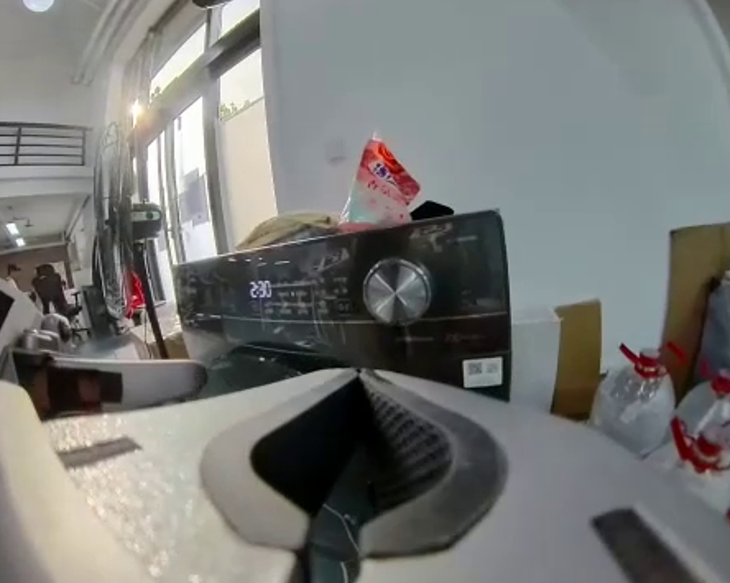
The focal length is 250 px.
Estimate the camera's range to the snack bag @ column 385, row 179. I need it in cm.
50.6 cm

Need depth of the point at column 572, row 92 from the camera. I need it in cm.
55.8 cm

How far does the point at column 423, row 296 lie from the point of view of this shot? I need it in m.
0.227 m

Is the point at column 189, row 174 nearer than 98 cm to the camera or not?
no

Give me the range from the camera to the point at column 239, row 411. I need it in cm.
8.2 cm

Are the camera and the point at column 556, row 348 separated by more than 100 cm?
no

